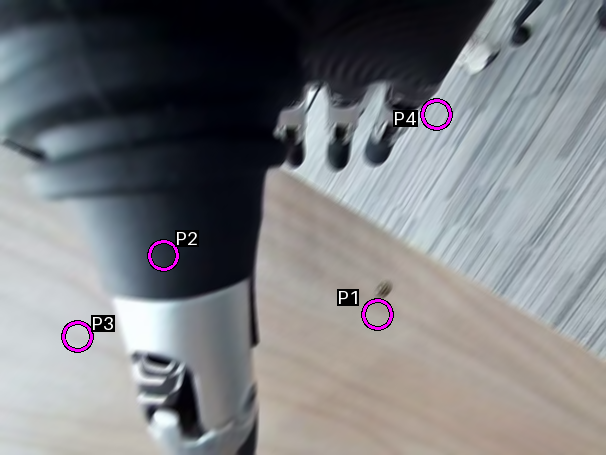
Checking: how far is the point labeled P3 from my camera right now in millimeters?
About 171 mm.
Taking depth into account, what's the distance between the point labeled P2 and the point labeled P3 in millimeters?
About 169 mm.
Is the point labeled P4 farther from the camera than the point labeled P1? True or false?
True.
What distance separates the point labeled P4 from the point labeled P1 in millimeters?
About 1282 mm.
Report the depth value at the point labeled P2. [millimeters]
About 52 mm.
